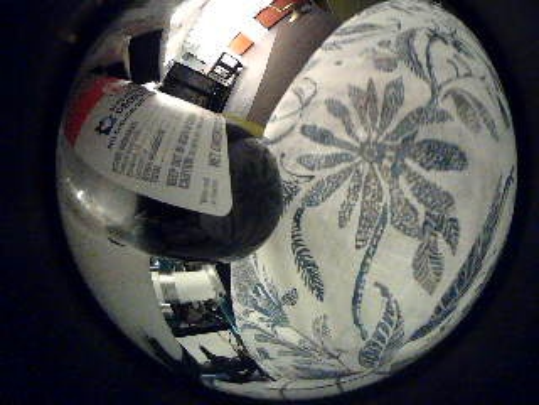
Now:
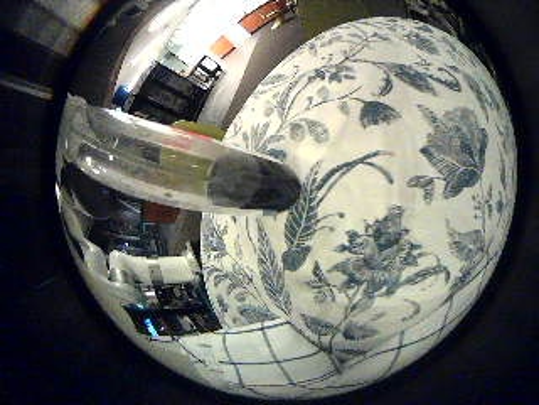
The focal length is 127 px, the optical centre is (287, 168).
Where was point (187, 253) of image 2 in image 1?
[209, 269]
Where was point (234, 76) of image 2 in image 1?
[256, 71]
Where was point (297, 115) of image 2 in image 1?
[448, 82]
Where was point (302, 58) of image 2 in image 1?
[390, 16]
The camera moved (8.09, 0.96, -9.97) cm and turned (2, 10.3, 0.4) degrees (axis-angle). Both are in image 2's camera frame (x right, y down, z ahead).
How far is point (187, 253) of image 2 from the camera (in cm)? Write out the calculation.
Same point in image 1: (209, 269)
Lens distortion: too large to triangulate
Estimated depth ≈ 31.9 cm
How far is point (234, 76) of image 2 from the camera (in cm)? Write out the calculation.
Same point in image 1: (256, 71)
Lens distortion: too large to triangulate
Estimated depth ≈ 221.4 cm
